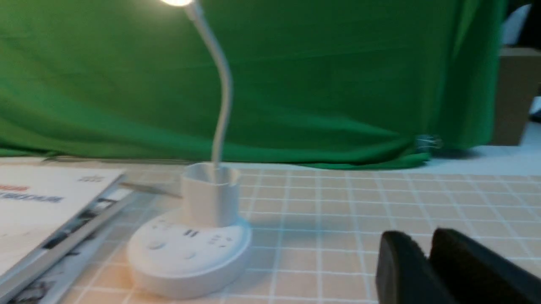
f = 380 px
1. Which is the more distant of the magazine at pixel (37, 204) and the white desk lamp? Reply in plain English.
Between the magazine at pixel (37, 204) and the white desk lamp, the greater distance from the camera belongs to the magazine.
